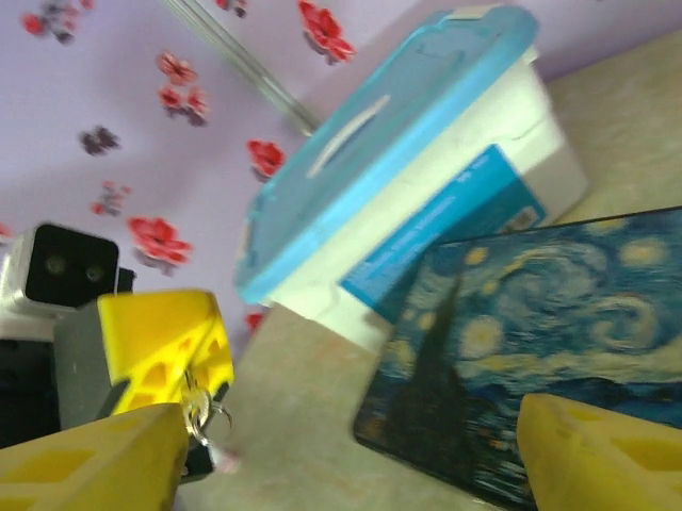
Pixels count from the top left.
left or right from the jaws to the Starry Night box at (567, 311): right
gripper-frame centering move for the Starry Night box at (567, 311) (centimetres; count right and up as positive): 13, -6
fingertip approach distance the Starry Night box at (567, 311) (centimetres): 13
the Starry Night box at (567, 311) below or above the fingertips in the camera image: above
